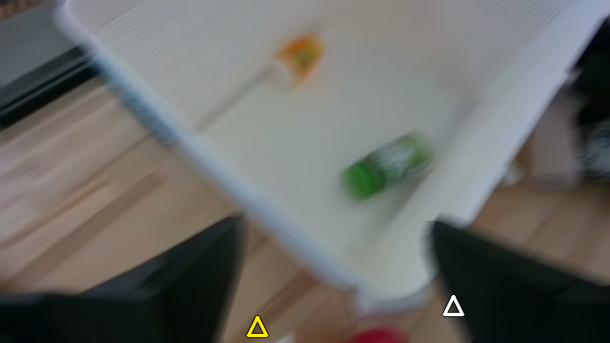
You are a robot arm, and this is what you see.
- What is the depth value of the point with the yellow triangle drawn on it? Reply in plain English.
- The depth is 33.7 centimetres.
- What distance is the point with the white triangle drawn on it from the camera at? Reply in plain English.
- The camera is 9.0 centimetres from the point with the white triangle drawn on it.
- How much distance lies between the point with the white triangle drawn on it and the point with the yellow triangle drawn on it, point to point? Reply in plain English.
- Close to 29.5 centimetres.
